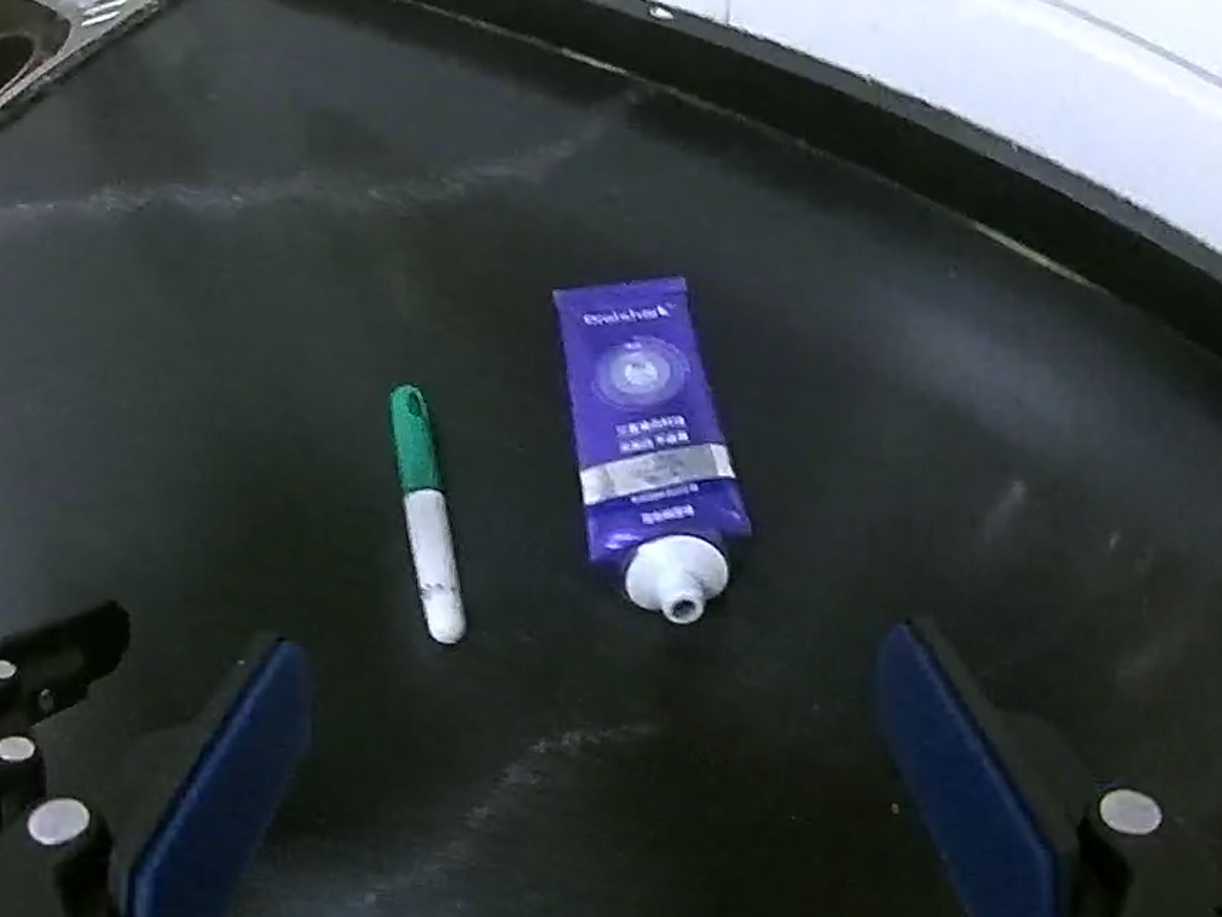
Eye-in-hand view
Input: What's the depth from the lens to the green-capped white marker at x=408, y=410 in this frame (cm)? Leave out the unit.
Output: 31.6
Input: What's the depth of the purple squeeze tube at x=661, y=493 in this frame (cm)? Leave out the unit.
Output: 28.7
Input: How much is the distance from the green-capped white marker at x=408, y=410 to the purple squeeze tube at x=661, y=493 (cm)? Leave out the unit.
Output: 9.9
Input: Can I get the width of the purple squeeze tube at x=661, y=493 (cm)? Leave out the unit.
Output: 5.0
